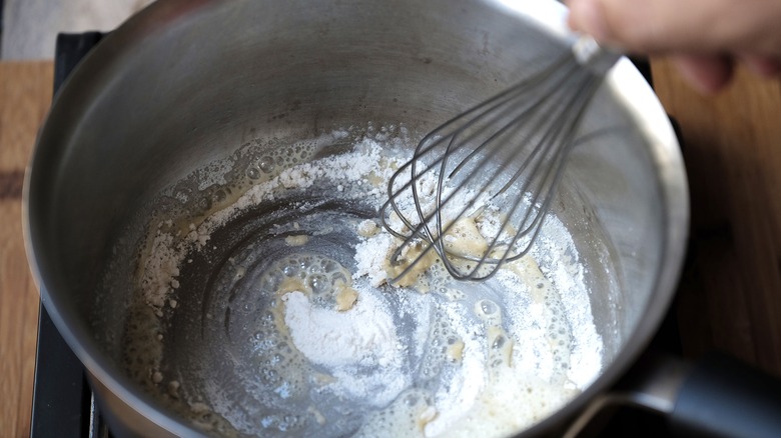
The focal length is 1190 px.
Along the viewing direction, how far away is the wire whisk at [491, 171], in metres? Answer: 0.391
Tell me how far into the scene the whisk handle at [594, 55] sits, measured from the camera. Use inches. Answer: 12.6
